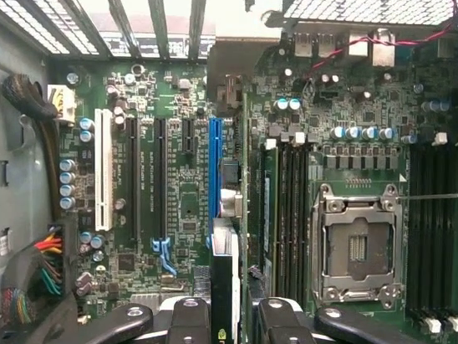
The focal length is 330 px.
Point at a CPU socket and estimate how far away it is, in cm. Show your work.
Pixel: (356, 230)
Endpoints: (356, 197), (356, 300)
Apparent size = 300 − 197 = 103 px
Actual size ≈ 8.4 cm
Depth = focal length × actual size / apparent size = 330 × 8.4 / 103 = 26.9 cm
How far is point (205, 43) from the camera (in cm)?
21.4
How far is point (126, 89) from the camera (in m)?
0.246
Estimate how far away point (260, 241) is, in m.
0.253
